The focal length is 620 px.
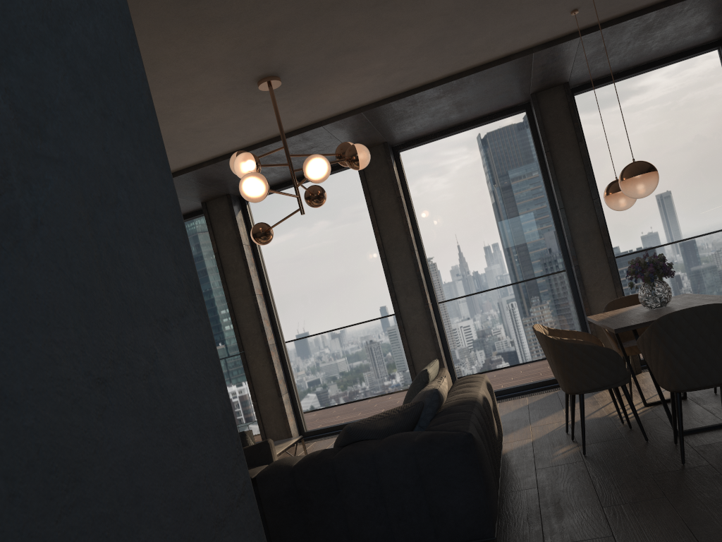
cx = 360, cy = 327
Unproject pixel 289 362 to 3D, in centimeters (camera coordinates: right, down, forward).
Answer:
(-86, 41, 746)

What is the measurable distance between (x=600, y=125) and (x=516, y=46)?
185cm

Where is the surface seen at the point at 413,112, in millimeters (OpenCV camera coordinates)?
(502, -2058, 5950)

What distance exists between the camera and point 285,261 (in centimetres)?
738

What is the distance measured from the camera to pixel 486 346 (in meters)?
6.89

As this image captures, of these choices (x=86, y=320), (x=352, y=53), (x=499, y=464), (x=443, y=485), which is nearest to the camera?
(x=86, y=320)

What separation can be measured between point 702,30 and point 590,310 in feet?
9.03

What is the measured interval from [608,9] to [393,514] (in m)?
4.21

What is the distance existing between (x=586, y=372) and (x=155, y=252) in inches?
146

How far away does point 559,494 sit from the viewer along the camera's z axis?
11.2ft

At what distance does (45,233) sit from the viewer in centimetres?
53

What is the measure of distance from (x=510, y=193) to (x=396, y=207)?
1.23 meters

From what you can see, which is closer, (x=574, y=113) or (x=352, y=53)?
(x=352, y=53)

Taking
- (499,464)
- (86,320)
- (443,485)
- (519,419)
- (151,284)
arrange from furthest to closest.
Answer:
(519,419) > (499,464) > (443,485) > (151,284) > (86,320)

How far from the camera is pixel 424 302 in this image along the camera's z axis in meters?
6.73

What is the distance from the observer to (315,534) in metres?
3.06

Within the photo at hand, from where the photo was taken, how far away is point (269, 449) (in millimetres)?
3383

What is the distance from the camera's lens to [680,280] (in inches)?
251

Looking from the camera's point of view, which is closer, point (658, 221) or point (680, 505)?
point (680, 505)

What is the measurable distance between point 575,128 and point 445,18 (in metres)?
2.54

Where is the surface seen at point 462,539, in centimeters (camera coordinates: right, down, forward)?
(47, 98, 290)

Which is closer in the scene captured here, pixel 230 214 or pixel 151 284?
pixel 151 284

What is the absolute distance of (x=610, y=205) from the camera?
184 inches
